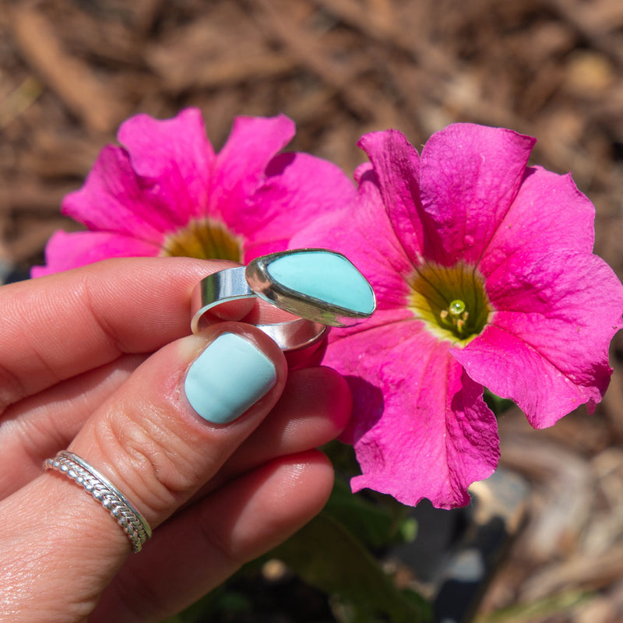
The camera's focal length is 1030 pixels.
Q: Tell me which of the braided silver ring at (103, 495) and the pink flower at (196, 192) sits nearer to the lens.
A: Going with the braided silver ring.
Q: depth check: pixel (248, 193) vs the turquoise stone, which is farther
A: That would be pixel (248, 193).
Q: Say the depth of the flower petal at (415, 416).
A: Approximately 160 millimeters.
